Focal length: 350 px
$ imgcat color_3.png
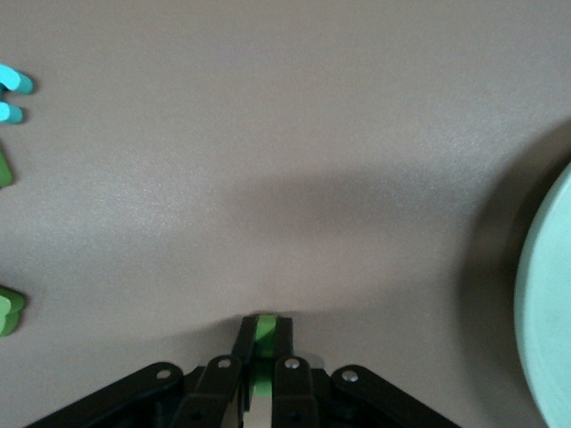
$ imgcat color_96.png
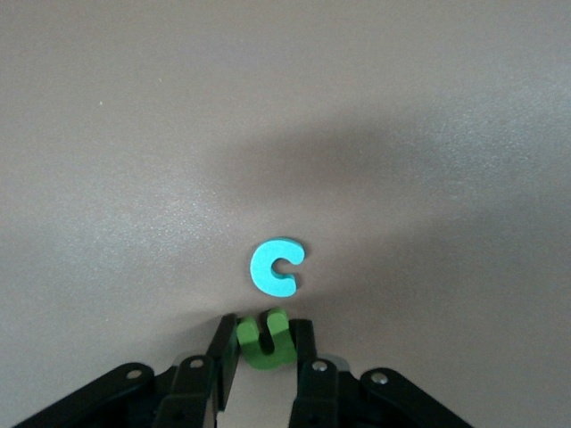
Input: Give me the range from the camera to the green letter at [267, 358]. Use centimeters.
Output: The depth is 15.0 centimeters.
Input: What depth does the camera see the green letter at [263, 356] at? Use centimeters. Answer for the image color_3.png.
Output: Depth: 14.5 centimeters.
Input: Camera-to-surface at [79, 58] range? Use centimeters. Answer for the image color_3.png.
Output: The surface at [79, 58] sits about 15.6 centimeters away.
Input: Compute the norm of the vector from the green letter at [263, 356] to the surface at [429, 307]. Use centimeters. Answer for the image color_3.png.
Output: Roughly 8.3 centimeters in a straight line.
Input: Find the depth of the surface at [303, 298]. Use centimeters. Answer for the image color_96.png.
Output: Maybe 15.7 centimeters.
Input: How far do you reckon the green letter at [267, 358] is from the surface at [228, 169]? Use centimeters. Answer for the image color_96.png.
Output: Close to 8.4 centimeters.
